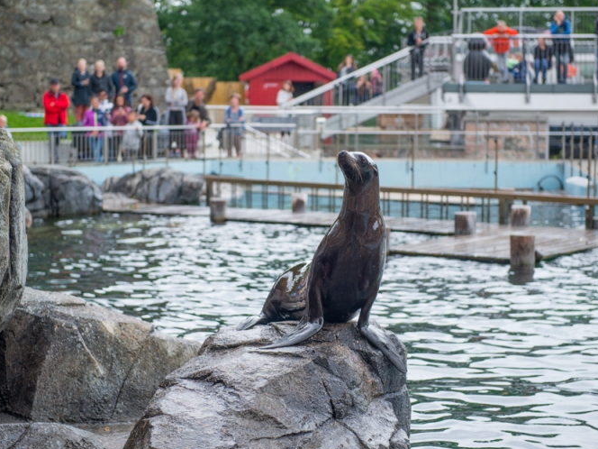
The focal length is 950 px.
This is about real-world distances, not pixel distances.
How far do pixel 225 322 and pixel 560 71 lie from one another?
17781 mm

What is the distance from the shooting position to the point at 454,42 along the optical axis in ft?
82.3

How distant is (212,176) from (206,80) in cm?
1522

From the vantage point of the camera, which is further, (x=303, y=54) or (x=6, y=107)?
(x=303, y=54)

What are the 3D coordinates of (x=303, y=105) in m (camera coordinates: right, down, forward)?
(0.12, -3.39, 27.10)

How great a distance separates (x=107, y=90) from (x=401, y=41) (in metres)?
23.1

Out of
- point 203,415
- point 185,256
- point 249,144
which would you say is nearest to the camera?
point 203,415

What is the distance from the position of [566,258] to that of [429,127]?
35.7 feet

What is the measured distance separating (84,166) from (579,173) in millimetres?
11196

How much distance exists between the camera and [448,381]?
322 inches

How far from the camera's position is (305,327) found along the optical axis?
575cm

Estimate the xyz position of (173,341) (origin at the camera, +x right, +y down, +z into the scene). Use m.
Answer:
(-0.99, 0.92, 7.56)

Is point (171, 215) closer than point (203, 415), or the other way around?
point (203, 415)

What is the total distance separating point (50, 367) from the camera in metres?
6.86

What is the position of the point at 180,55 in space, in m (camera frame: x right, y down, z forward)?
(-5.42, -7.73, 43.71)

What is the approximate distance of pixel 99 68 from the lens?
22159 mm

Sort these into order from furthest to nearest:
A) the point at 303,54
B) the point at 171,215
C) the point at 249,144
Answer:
the point at 303,54, the point at 249,144, the point at 171,215

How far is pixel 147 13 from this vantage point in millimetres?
28956

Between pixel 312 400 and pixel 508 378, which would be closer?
pixel 312 400

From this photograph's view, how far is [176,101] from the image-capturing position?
78.0 feet

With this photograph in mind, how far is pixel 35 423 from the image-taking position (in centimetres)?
609

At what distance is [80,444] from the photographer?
19.8 feet

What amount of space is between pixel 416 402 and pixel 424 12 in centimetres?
3784
